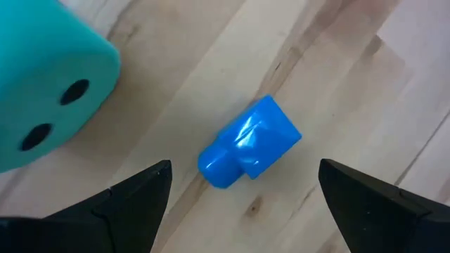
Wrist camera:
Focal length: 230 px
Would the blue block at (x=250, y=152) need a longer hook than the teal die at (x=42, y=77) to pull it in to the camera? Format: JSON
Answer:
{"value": "yes"}
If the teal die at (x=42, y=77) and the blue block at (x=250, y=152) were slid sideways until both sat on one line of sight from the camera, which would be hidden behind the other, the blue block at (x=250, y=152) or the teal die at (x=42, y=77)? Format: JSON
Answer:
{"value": "the blue block"}
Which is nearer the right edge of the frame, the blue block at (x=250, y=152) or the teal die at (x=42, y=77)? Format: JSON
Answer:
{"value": "the blue block"}
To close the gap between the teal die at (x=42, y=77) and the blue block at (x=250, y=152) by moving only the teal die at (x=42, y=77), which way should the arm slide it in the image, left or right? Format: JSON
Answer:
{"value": "right"}
